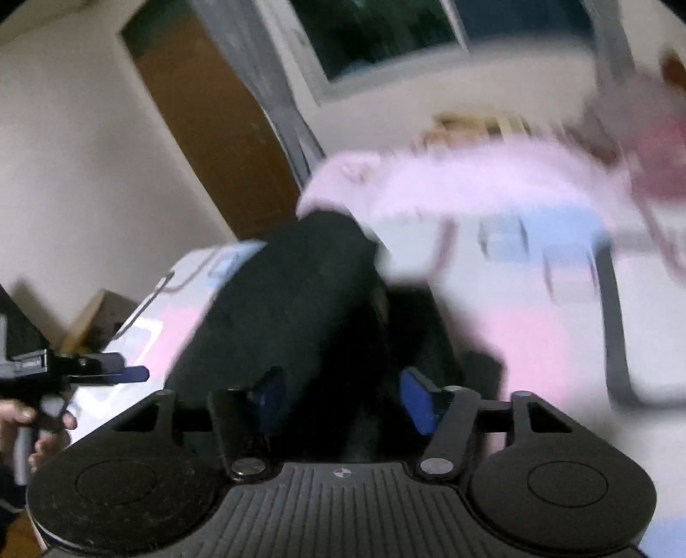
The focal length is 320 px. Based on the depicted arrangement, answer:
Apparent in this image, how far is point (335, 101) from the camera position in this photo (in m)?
1.560

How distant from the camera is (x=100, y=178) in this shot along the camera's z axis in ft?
4.998

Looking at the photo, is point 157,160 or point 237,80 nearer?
point 237,80

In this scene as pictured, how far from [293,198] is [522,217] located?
1809 millimetres

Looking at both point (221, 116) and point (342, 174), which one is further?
point (221, 116)

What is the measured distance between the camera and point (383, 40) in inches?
49.89

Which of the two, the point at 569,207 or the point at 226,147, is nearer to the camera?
the point at 569,207

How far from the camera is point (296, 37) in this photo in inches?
52.31

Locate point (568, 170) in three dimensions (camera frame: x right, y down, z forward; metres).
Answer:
(0.433, -0.245, 0.490)

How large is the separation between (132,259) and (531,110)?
254.4 cm

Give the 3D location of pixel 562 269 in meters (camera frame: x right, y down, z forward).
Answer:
(0.233, -0.027, 0.293)

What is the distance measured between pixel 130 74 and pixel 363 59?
175.7 centimetres

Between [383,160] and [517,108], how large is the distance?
1000 millimetres

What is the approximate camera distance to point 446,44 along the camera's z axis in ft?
3.898

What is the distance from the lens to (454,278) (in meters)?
0.352

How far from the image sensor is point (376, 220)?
0.509m

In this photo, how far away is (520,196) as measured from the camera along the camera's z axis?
0.420 m
